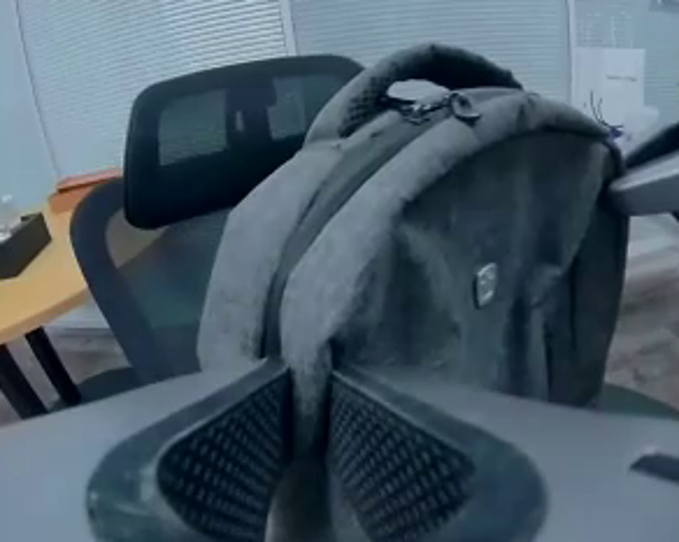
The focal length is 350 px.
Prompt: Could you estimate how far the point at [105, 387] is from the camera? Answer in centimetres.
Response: That's 129.0 cm.

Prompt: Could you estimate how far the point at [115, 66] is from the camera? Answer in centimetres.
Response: That's 100.5 cm.

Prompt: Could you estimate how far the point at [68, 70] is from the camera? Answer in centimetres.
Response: That's 98.7 cm.

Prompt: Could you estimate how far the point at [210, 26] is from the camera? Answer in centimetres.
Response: That's 97.2 cm.

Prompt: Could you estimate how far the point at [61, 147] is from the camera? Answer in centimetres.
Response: That's 115.2 cm.

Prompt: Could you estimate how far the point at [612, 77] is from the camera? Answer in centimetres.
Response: That's 65.4 cm.

